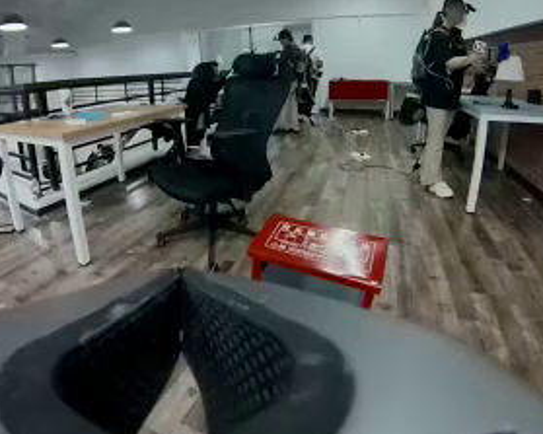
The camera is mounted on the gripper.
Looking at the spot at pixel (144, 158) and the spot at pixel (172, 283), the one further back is the spot at pixel (144, 158).
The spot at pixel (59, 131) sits 1.1 m from the camera.
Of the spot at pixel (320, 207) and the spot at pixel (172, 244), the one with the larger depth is the spot at pixel (320, 207).
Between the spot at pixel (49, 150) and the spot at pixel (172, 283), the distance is 2.5 m.
